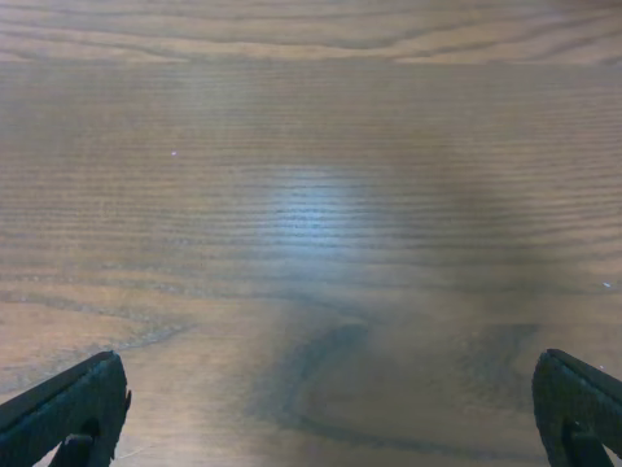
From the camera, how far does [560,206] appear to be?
22.2 centimetres

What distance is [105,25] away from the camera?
0.301 metres

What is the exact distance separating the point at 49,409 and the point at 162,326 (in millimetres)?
125

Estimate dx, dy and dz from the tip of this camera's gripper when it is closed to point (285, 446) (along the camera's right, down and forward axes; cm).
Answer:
(-1.3, 5.1, 7.4)

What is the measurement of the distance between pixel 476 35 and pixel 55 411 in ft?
1.057

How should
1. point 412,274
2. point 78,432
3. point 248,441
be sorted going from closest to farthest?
point 78,432, point 248,441, point 412,274

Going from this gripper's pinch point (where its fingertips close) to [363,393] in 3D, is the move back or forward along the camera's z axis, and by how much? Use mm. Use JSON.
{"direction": "forward", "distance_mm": 83}

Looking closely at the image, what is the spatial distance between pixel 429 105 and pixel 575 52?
122 millimetres

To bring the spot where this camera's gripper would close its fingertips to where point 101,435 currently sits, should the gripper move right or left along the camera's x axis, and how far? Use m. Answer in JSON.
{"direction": "left", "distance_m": 0.046}

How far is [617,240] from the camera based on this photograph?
8.34 inches

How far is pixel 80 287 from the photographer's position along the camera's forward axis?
20.4 cm

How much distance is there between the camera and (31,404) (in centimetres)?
7.0

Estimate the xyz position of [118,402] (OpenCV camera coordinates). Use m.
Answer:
(-0.043, 0.038, 0.095)

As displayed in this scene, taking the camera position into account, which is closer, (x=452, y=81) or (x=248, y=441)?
(x=248, y=441)

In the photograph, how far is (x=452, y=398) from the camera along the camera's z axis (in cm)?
17.6

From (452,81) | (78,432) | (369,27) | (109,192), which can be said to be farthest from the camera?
(369,27)

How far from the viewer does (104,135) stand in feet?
0.822

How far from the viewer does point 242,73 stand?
27.5cm

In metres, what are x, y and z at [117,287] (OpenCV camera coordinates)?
(-0.093, 0.026, 0.203)

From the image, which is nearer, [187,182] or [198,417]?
[198,417]

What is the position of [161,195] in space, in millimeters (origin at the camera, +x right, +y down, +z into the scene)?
(-81, -21, 229)

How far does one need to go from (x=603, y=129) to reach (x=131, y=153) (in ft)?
0.925

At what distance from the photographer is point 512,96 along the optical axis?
0.863 feet

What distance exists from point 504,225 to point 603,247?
0.050 meters

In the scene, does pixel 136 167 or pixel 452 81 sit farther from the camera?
pixel 452 81

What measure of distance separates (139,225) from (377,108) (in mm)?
155

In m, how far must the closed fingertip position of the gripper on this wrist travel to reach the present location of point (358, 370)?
0.093
